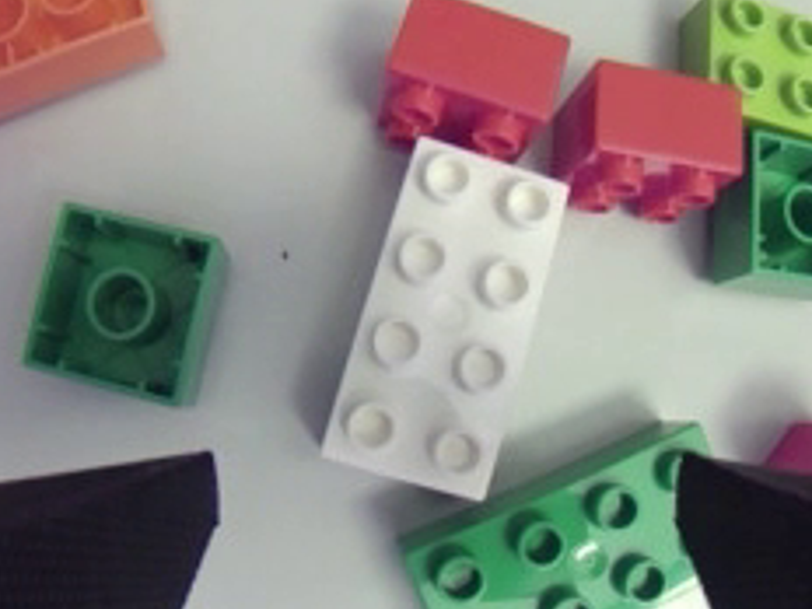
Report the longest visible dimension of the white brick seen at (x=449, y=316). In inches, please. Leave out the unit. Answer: 2.5
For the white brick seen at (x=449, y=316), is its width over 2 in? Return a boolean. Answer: False
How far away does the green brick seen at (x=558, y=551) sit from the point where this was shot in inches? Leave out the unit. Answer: 5.5
